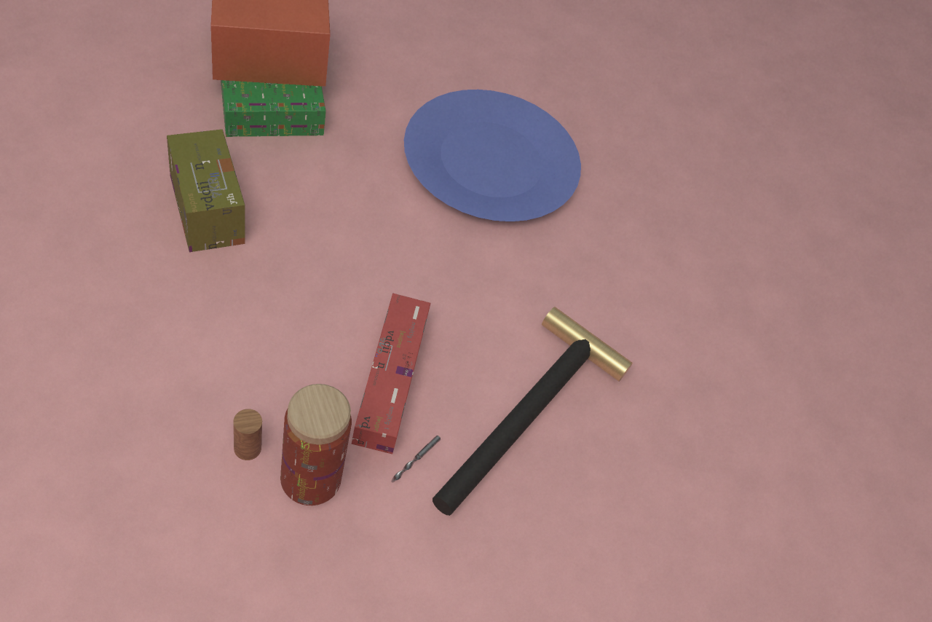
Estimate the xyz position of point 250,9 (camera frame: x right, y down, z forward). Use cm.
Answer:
(-26.0, -36.3, 117.0)

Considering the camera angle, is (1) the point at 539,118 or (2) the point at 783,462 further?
(1) the point at 539,118

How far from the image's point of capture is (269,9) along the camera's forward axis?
3.860ft

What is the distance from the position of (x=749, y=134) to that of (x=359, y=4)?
1.960 ft

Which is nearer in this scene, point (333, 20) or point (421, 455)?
point (421, 455)

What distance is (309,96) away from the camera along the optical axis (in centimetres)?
122.3

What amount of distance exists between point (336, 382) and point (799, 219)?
68.6cm

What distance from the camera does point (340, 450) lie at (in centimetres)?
87.8

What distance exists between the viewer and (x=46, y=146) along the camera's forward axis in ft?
3.79

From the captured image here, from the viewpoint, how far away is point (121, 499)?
0.93 meters

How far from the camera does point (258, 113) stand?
1.20 meters

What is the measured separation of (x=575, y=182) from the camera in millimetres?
1261

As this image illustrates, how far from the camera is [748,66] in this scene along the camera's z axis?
1500mm

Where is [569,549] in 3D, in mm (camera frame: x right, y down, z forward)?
(105, 241, 980)

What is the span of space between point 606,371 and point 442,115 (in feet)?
1.40

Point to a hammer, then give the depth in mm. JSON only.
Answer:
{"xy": [532, 404], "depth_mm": 1042}

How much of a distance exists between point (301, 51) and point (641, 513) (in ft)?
2.22

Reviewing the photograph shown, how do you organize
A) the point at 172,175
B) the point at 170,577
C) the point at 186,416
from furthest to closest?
the point at 172,175 > the point at 186,416 > the point at 170,577
